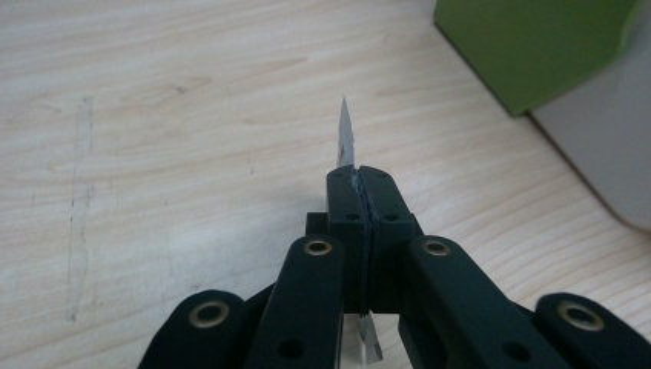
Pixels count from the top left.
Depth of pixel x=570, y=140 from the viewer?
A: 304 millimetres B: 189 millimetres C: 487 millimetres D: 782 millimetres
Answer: B
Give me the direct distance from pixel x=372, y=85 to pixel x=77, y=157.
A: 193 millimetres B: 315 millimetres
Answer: A
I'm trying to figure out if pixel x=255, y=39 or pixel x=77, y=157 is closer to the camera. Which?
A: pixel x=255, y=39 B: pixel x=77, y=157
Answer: B
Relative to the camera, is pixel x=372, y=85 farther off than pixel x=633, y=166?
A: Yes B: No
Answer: A
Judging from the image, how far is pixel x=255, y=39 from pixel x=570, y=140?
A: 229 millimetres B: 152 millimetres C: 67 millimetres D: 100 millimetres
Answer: A
